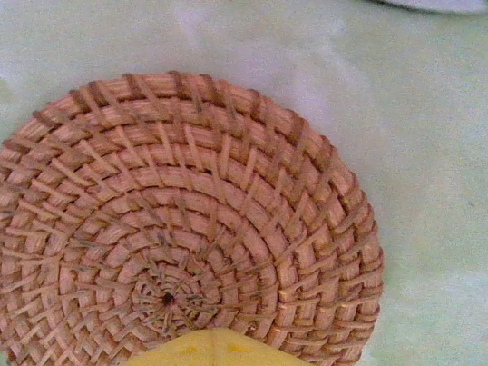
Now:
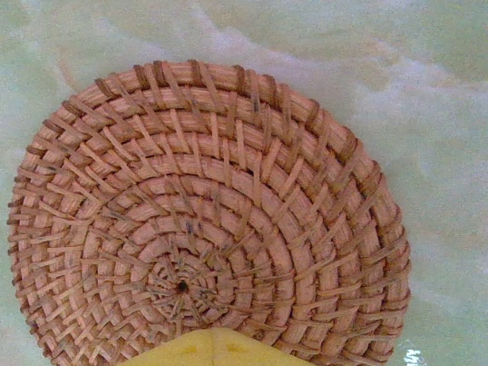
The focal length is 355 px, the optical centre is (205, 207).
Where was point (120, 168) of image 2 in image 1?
moved
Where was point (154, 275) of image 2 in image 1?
moved
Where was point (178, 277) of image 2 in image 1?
moved
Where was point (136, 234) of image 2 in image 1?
moved
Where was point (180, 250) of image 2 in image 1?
moved
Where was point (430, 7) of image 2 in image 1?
out of view
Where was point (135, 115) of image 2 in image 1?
moved
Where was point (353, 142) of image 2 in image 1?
moved
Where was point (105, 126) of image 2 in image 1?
moved
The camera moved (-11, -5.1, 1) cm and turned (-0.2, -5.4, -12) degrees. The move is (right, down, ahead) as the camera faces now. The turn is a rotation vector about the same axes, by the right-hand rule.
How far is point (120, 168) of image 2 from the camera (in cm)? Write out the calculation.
Match in image 1: it moved, so can't triangulate
Depth by eye ≈ 8.6 cm
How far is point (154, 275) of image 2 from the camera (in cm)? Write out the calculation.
Match in image 1: it moved, so can't triangulate
Depth by eye ≈ 9.2 cm
